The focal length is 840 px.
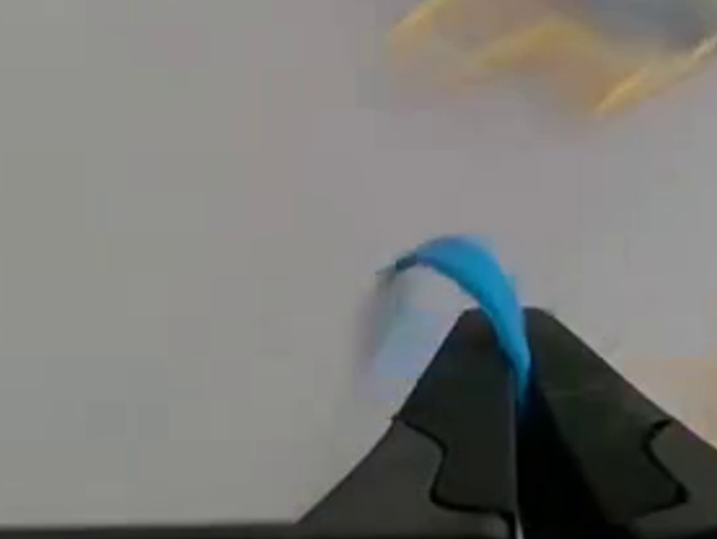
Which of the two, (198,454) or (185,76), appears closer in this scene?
(198,454)

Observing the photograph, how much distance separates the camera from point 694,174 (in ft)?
0.71

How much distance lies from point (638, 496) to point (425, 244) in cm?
16.2

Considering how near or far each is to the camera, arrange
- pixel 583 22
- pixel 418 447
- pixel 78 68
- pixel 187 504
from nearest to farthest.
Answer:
pixel 418 447
pixel 187 504
pixel 583 22
pixel 78 68

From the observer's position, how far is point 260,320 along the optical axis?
0.739 ft

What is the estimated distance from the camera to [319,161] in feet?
0.78

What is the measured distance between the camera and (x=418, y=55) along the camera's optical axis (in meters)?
0.24

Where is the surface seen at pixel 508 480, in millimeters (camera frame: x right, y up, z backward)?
(12, -16, -66)

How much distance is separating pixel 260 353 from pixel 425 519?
0.17 m

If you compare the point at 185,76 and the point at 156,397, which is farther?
the point at 185,76

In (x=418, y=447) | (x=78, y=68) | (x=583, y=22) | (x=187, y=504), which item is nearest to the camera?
(x=418, y=447)

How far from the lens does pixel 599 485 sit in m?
0.07

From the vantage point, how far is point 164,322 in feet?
0.76

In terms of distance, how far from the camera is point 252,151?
242 mm

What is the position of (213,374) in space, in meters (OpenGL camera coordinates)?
(-0.036, -0.026, -0.223)

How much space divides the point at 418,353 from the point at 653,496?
153mm

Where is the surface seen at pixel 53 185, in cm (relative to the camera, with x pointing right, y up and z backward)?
(-8.8, 2.5, -25.1)

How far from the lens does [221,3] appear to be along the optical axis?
0.26 m

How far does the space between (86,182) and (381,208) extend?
0.09 metres

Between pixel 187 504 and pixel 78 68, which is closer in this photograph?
pixel 187 504

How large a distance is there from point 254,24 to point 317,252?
7.8 centimetres

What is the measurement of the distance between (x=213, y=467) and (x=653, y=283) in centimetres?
11.8

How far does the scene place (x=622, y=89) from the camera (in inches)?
8.91
